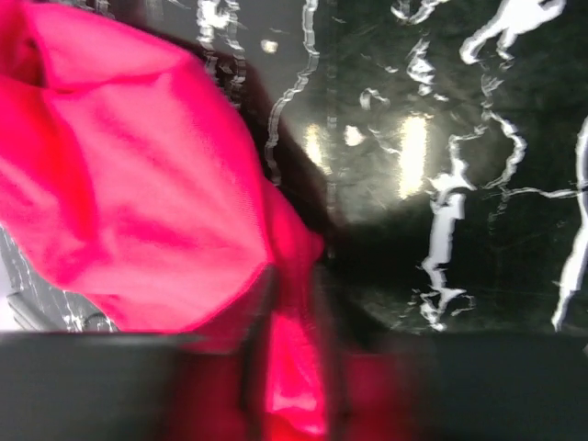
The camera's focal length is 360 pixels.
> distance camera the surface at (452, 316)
Roughly 12.1 centimeters
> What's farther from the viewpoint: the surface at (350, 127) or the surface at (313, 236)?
The surface at (313, 236)
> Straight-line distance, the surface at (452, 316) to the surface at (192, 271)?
Roughly 12.1 centimeters
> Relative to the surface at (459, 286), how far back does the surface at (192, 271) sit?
Roughly 6.4 centimeters
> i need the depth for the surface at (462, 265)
Roughly 11.4 centimeters
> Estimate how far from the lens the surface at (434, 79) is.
Roughly 10.4 centimeters
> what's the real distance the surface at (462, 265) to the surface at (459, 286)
Roughly 0.7 centimeters
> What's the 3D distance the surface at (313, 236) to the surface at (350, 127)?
Roughly 4.5 centimeters
